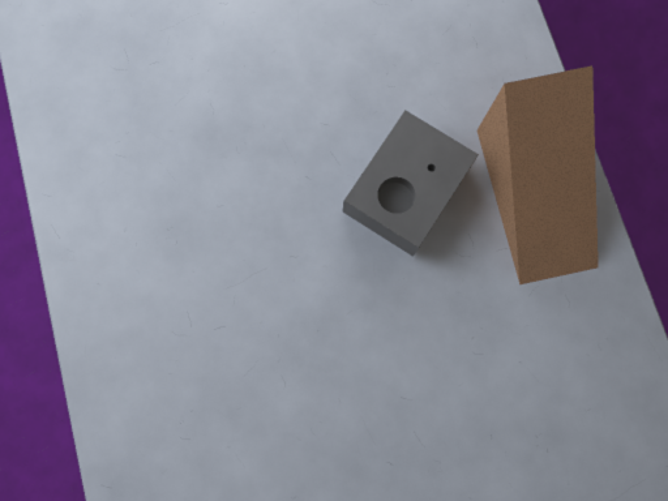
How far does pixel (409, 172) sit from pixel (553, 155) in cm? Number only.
12.1
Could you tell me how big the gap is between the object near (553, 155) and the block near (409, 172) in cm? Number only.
1.6
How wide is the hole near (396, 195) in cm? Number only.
3.3
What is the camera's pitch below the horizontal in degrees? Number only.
78
